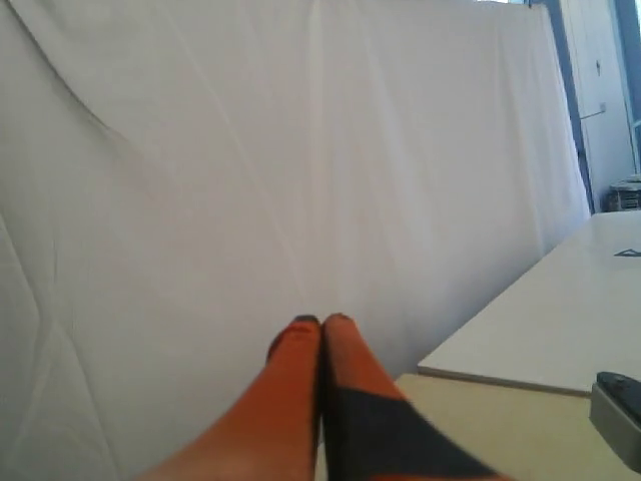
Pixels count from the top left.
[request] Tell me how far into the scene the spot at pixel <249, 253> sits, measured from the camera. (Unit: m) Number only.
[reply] 0.865
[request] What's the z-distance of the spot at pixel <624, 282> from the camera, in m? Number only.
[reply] 1.339
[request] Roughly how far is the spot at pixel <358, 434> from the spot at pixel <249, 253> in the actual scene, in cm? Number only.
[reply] 80.7
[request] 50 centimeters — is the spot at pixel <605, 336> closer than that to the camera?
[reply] No.
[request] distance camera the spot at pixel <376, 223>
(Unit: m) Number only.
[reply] 1.112
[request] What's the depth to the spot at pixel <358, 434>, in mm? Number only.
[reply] 69
